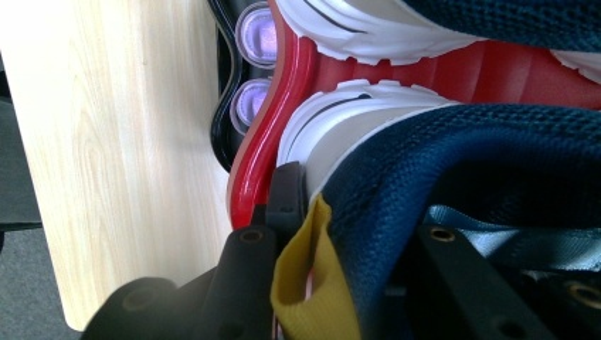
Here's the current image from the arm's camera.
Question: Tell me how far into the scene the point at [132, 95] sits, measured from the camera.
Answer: Roughly 40.5 cm

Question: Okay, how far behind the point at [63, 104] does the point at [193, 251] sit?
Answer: Roughly 10.3 cm

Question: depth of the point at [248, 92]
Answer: Roughly 31.6 cm

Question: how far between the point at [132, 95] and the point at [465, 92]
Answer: Roughly 40.6 cm

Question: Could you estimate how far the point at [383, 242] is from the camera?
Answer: Roughly 7.0 cm

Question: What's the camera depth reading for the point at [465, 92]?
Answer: Roughly 13.2 cm

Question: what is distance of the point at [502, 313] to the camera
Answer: Roughly 5.1 cm

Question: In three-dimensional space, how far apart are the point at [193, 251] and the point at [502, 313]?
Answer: Roughly 49.1 cm

